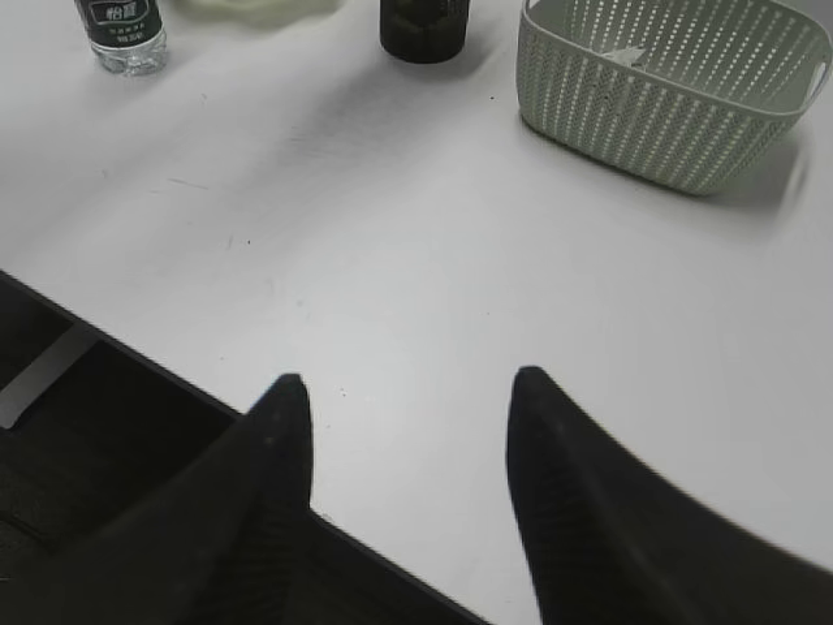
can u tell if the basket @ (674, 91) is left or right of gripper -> right
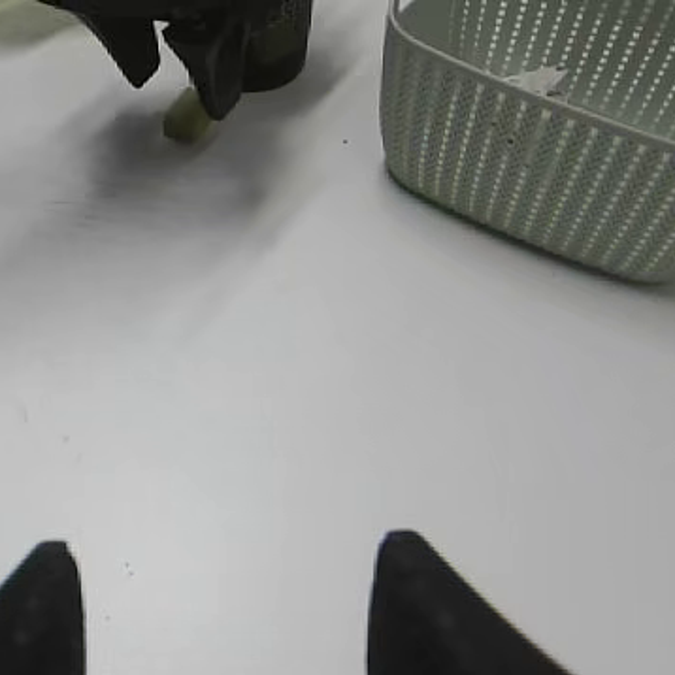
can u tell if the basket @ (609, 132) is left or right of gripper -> right
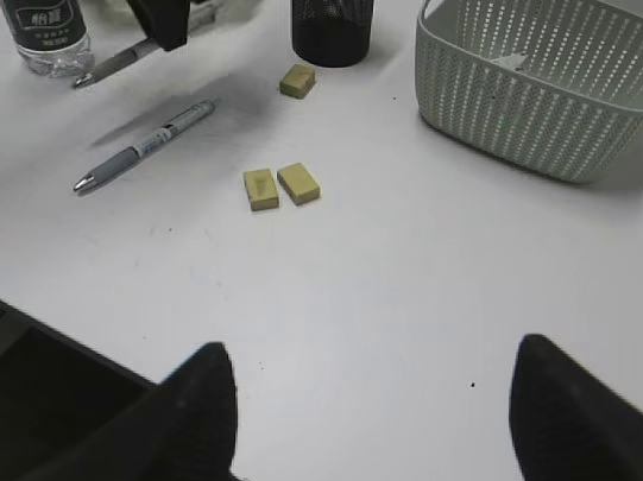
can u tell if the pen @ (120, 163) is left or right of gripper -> left
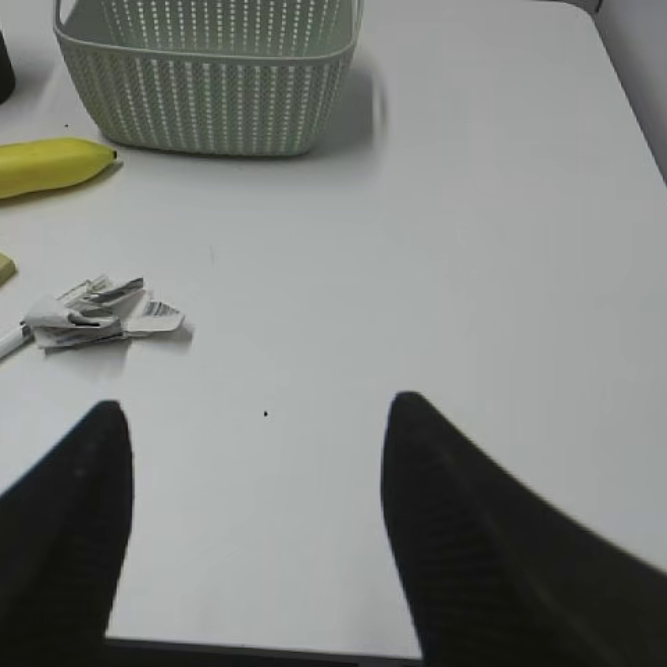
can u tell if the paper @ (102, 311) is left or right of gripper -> left
